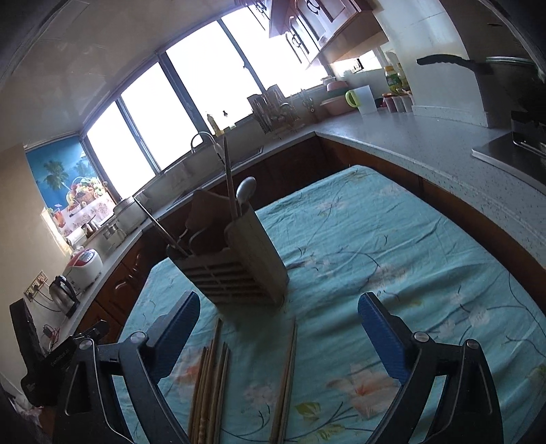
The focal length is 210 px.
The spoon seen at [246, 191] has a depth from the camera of 262 millimetres.
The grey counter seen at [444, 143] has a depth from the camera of 322 millimetres.
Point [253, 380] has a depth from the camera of 207 millimetres.
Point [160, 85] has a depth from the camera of 1437 millimetres.
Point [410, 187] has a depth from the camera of 405 millimetres.
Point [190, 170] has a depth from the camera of 1711 millimetres.
